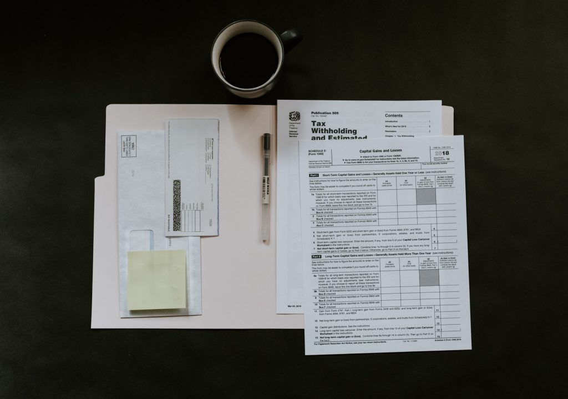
Along the camera's viewing axis, the black pen is 625 mm out.
The distance of the coffee mug at pixel x=251, y=56 from the black pen at pixel x=266, y=188 is about 168 mm.
Between the white ceramic mug at pixel x=264, y=31 and the point at x=298, y=93, the distance is 90 mm.
As far as I can tell, the point at x=138, y=65 is 636 mm from the camera.
A straight line from the manila file folder at pixel x=238, y=224 to the white envelope at pixel x=148, y=216 would be 119 mm long.
The actual distance between the point at x=138, y=65 and the point at x=3, y=317 is close to 379 mm.
The white envelope at pixel x=148, y=216 has a depth from the camera of 628 mm.
